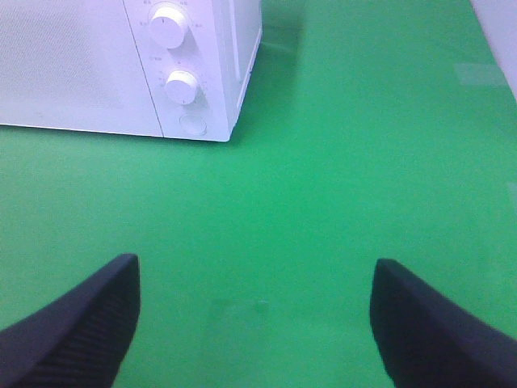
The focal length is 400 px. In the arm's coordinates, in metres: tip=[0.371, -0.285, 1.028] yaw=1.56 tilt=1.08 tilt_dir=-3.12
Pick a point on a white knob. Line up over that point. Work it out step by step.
White knob: pixel (167, 23)
Where the gripper would land: below the image
Error right in the image ≈ -0.088 m
Error up in the image ≈ 0.318 m
Image right, in the arm's axes = (cos(yaw), sin(yaw)) = (cos(1.56), sin(1.56)) = (0.011, 1.000)
Image up, in the arm's axes = (-sin(yaw), cos(yaw)) = (-1.000, 0.011)
Move = error right × image right + error up × image up = -0.088 × (0.011, 1.000) + 0.318 × (-1.000, 0.011) = (-0.319, -0.085) m
Goal = tip + move = (0.371, -0.285) + (-0.319, -0.085) = (0.052, -0.370) m
Distance to move = √((-0.319)² + (-0.085)²) = 0.330 m
Lined up before moving (within 0.02 m)? 0.330 ≥ 0.02, so no
